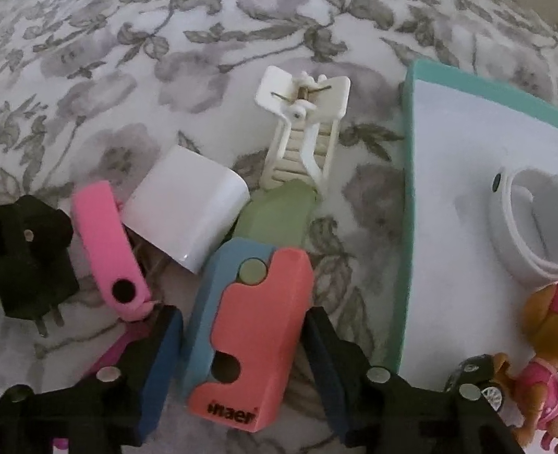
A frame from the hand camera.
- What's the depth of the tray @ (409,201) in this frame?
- 0.123 meters
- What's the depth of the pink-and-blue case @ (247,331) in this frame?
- 0.105 meters
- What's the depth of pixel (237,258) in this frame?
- 0.116 meters
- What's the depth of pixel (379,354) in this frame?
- 0.123 meters
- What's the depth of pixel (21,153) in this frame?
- 0.174 meters
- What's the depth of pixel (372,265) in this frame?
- 0.137 meters
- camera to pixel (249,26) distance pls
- 0.201 meters
